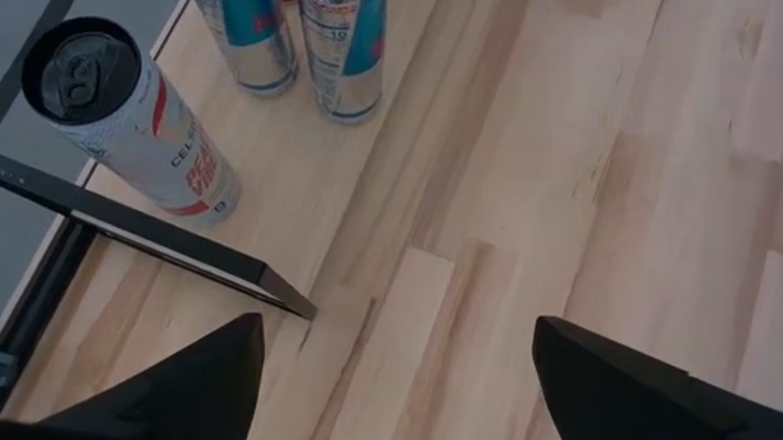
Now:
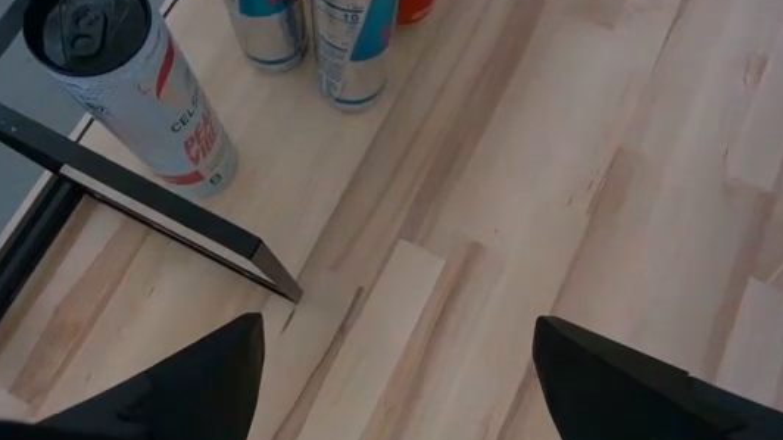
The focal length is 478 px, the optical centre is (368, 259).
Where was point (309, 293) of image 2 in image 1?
[323, 309]
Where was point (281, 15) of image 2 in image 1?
[269, 40]
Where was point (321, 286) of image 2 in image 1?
[334, 301]
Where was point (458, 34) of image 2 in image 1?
[446, 38]
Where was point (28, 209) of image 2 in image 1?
[45, 253]
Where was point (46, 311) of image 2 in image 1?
[70, 350]
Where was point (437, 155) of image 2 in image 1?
[437, 160]
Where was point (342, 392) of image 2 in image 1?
[364, 404]
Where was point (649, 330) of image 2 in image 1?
[670, 314]
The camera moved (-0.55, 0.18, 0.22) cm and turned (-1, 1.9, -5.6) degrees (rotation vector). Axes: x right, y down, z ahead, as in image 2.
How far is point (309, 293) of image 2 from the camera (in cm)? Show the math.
Same point in image 1: (323, 309)
Lens distortion: small
Without the rotation = (323, 309) rotated by (1, -1.9, 5.6) degrees = (303, 295)
Parallax in x = 303 - 309 = -6 px, too small to triangulate
Estimated depth: about 38.1 cm
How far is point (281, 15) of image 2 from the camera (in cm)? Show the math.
Same point in image 1: (269, 40)
Lens distortion: small
Without the rotation = (269, 40) rotated by (1, -1.9, 5.6) degrees = (274, 19)
Parallax in x = 274 - 281 = -7 px, too small to triangulate
Estimated depth: about 31.5 cm
